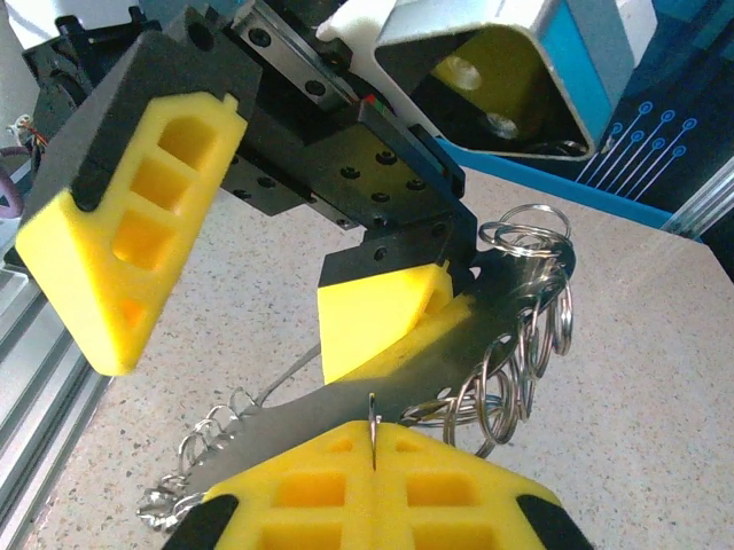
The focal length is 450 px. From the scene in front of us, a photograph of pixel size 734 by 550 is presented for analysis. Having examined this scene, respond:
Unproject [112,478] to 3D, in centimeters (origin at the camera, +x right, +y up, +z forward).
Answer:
(-14.9, -11.6, 25.8)

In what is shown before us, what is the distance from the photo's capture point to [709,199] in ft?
2.315

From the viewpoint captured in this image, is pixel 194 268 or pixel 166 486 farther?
pixel 194 268

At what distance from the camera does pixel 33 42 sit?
27.1 centimetres

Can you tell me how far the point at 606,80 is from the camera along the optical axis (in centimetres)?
8.9

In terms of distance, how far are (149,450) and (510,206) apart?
0.494 metres

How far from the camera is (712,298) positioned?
59.3 cm

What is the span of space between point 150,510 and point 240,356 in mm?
113

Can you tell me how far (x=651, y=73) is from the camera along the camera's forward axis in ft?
1.953

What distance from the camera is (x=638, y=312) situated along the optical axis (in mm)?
523

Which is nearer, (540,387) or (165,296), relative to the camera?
(165,296)

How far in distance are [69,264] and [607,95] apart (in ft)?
0.367

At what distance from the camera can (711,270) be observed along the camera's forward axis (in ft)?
2.108

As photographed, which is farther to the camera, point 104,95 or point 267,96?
point 267,96

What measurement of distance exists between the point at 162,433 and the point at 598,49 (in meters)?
0.299

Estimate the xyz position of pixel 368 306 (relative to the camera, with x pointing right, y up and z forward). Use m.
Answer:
(0.000, -0.010, 0.163)

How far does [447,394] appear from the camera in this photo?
11.1cm
